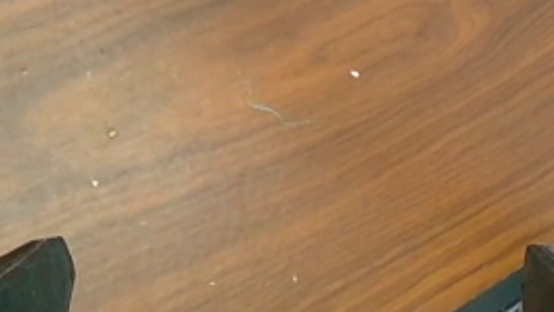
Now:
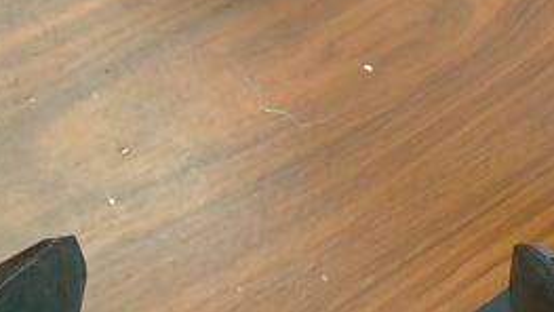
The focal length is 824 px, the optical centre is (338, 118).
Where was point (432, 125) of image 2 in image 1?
[410, 137]
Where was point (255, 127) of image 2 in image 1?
[242, 122]
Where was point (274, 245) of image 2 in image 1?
[249, 242]
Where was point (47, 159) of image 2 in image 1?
[34, 134]
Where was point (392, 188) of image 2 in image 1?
[367, 195]
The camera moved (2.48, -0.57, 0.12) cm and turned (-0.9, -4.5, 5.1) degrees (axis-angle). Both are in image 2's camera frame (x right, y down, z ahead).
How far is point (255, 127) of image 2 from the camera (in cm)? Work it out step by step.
Match in image 1: (242, 122)
Lens distortion: small
With the camera's turn undone = (242, 122) rotated by (0.9, 4.5, -5.1) degrees = (307, 115)
Shift in x = 307 - 255 = 52 px
Pixels from centre = 307 - 338 = -31 px
Depth = (focal length * move right - pixels from centre * move ahead) / shift = (824 * 2.48 - (-31) * 0.12) / 52 = (2043.52 - (-3.72)) / 52 = 2047.24 / 52 = 39.4 cm
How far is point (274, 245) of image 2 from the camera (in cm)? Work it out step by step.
Match in image 1: (249, 242)
Lens distortion: small
With the camera's turn undone = (249, 242) rotated by (0.9, 4.5, -5.1) degrees = (325, 233)
Shift in x = 325 - 274 = 51 px
Pixels from centre = 325 - 338 = -13 px
Depth = (focal length * move right - pixels from centre * move ahead) / shift = (824 * 2.48 - (-13) * 0.12) / 51 = (2043.52 - (-1.56)) / 51 = 2045.08 / 51 = 40.1 cm
